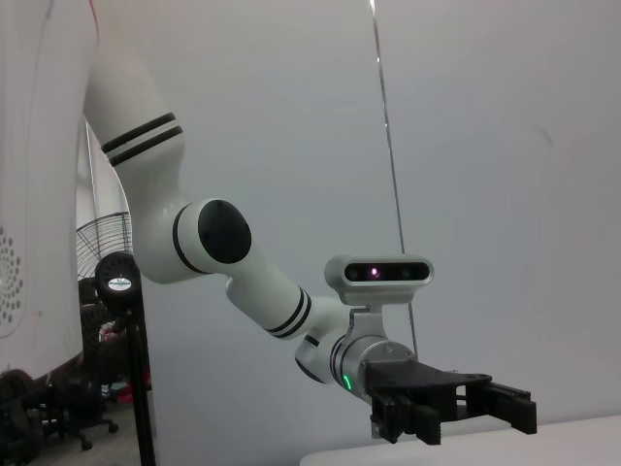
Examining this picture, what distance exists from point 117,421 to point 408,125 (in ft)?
7.84

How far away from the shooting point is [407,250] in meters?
0.88

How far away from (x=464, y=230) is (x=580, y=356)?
250mm

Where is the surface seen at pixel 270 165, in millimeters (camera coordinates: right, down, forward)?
(-71, -105, 894)

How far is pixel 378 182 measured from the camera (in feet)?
2.91

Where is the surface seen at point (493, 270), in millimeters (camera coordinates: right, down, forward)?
(263, 54, 878)

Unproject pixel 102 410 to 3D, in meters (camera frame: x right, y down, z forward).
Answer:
(-0.997, 0.818, 2.756)

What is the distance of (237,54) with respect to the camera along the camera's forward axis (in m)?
0.90

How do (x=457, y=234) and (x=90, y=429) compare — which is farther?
(x=90, y=429)

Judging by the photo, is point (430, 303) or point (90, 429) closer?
point (430, 303)

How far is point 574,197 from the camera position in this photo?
87.5 cm

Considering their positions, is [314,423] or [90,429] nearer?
[314,423]

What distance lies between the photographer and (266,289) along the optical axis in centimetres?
58.2

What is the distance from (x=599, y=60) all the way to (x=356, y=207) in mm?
417

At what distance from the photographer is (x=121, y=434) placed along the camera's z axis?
257.4 cm

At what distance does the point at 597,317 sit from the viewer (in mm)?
872

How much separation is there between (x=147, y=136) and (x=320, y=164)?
15.69 inches

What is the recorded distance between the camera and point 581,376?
870mm

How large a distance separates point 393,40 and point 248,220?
34.9 centimetres

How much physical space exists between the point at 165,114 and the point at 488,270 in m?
0.55

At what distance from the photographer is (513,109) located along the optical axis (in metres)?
0.88
